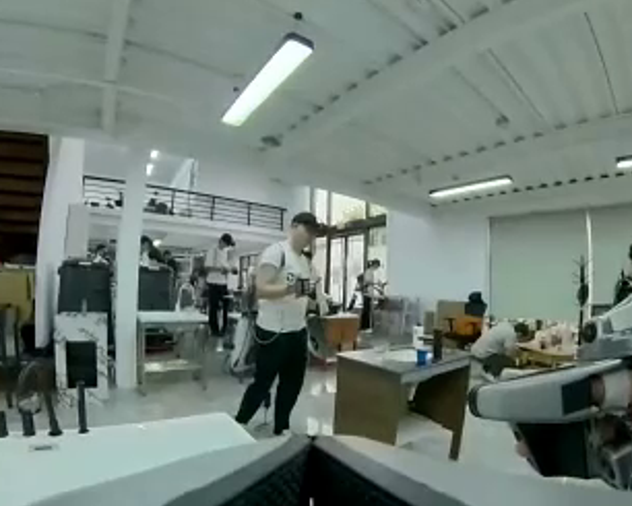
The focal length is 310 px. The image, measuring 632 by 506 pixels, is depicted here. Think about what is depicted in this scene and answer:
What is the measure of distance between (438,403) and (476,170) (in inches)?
121.53

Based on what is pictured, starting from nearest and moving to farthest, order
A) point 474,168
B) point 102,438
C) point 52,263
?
point 102,438, point 52,263, point 474,168

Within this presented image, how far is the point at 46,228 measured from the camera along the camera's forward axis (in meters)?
2.603

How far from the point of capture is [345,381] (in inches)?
66.24

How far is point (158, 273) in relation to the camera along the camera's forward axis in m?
3.390

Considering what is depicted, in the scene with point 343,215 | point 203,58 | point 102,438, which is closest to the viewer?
point 102,438

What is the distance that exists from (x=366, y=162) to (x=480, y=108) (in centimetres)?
177.4

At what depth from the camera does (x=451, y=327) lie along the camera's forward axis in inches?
208.62

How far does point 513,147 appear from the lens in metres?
3.337

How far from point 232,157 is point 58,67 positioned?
81.92 inches

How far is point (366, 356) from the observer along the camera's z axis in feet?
5.508

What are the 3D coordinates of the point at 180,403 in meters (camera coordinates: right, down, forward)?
(-1.264, 1.393, 2.545)

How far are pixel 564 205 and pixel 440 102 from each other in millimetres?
3267

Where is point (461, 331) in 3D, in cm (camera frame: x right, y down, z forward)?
(258.8, 135.1, 512.5)

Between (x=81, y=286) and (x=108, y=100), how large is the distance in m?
1.877

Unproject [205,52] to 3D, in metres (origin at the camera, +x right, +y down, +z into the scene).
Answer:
(-0.830, -1.564, 2.139)

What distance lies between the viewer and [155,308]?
3.327 metres

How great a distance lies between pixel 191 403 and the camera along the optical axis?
2592 millimetres

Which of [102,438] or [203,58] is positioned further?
[203,58]

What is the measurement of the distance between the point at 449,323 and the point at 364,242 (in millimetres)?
2153

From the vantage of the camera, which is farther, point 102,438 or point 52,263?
point 52,263

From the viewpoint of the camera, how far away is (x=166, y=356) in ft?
10.493
